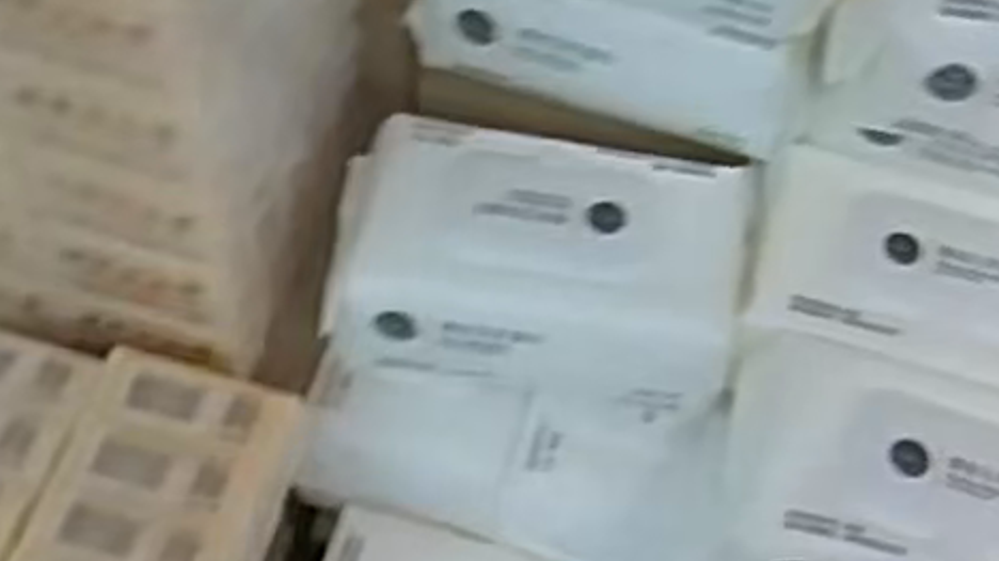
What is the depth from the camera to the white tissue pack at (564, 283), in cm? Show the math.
Edges: (334, 240), (740, 304)
Physical size across the line of sight ≈ 19.8 cm
Size in pixels = √((740 - 334)² + (304 - 240)²) = 411 px
Focal length ≈ 1470 px
Distance from the camera = focal length · physical size / size in pixels = 1470 · 19.8 / 411 = 70.8 cm
